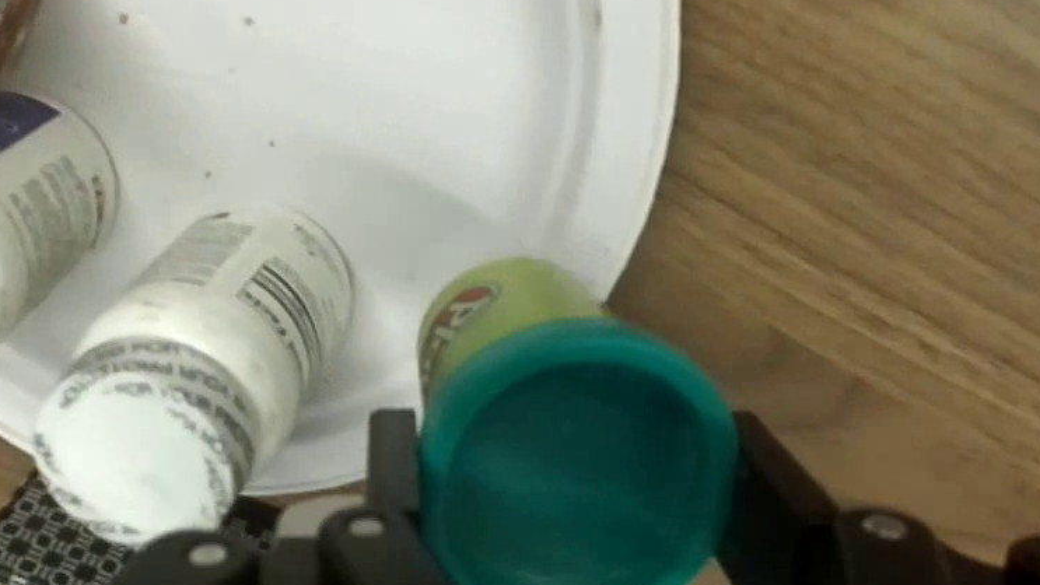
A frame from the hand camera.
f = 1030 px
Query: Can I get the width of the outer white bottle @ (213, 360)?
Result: 4.3 cm.
